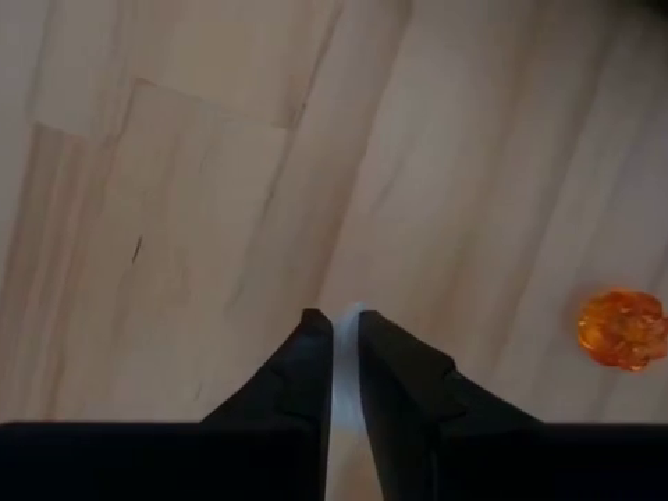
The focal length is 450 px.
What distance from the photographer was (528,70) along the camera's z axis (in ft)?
0.409

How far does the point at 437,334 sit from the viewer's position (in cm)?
13.2

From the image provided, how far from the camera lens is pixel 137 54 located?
0.121 meters

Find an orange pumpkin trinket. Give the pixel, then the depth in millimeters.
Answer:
[624,330], 129 millimeters

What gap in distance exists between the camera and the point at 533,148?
12.7 centimetres

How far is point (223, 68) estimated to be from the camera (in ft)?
0.400

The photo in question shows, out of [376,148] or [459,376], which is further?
[376,148]

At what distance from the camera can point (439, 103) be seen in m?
0.125

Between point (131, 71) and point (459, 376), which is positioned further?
point (131, 71)

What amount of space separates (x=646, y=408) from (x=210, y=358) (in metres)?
0.131

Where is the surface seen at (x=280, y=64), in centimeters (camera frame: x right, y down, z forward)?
(-1.5, -5.1, 12.2)

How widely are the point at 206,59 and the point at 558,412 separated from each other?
0.144 m

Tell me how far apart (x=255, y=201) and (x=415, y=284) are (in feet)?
0.169

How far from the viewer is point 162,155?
124 mm

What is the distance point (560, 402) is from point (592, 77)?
0.093m

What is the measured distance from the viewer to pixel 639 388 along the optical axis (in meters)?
0.136

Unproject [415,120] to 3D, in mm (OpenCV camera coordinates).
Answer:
(22, -36, 125)
